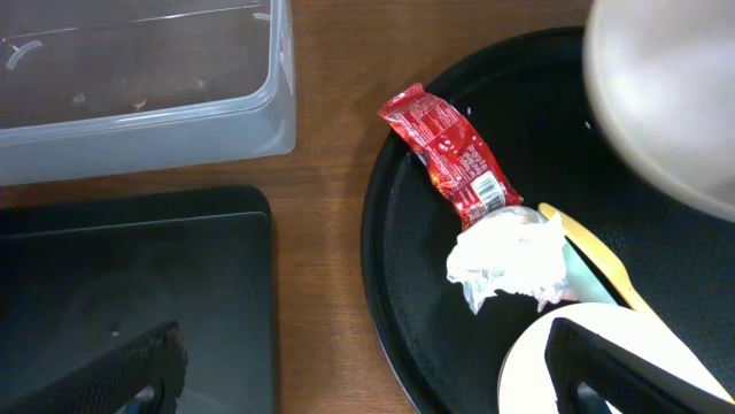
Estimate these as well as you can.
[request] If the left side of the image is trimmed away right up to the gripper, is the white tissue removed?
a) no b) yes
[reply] a
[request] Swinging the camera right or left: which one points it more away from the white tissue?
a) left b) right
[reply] a
